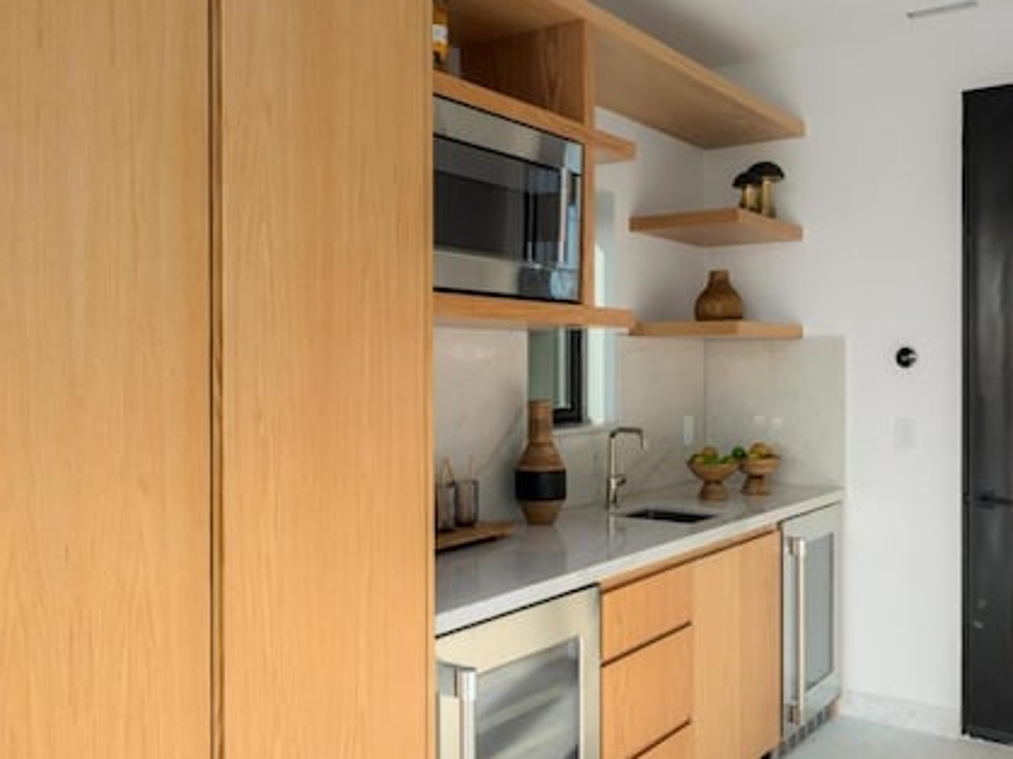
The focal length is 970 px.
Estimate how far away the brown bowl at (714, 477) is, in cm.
353.5
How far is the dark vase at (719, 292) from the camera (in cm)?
378.5
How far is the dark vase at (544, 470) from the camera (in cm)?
291.0
